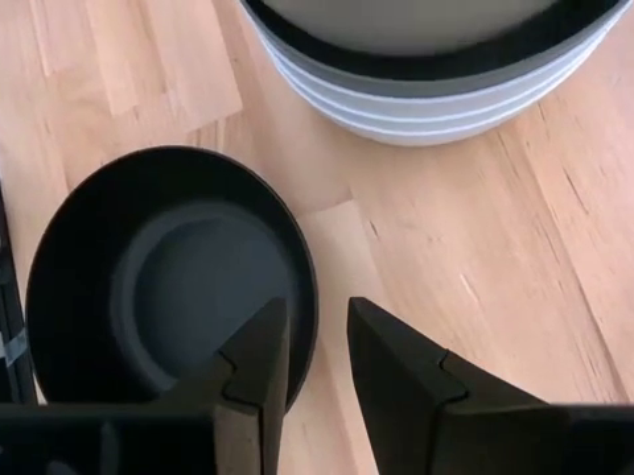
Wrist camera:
As the crow flies, the surface at (225, 224) to the surface at (596, 319) is 7.9 inches.
Between the surface at (596, 319) and the surface at (225, 224), the one that lies farther from the camera is the surface at (225, 224).
Relative to the camera, the surface at (266, 385) sits at a depth of 2.5 inches.
The camera is separated from the surface at (324, 378) by 9.3 inches.
